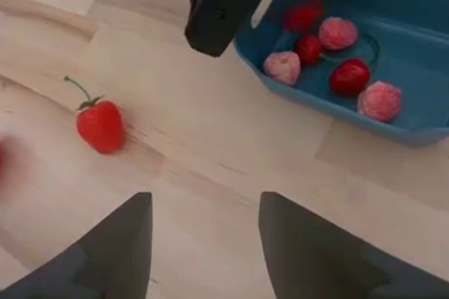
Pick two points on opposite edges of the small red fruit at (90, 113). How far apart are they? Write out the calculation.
True span ≈ 3.4 cm
Opposite edges: (76, 117), (117, 107)
Span in the image = √((117 - 76)² + (117 - 107)²) = 42 px
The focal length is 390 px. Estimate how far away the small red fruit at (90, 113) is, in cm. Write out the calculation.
Distance from the camera = focal length · true span / span in the image = 390 · 3.4 / 42 = 31.6 cm
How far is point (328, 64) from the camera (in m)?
0.291
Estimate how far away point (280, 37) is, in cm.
30.9
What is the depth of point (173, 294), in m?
0.281
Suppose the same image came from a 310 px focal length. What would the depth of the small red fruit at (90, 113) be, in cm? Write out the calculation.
Distance from the camera = focal length · true span / span in the image = 310 · 3.4 / 42 = 25.1 cm
